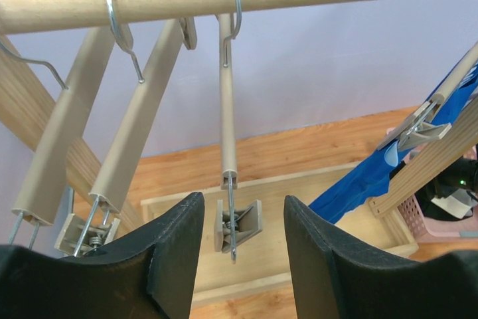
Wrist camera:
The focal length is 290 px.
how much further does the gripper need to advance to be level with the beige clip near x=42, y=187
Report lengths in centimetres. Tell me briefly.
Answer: About 1.5 centimeters.
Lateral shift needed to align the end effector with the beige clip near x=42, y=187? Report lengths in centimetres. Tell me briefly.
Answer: 12.0 centimeters to the left, more or less.
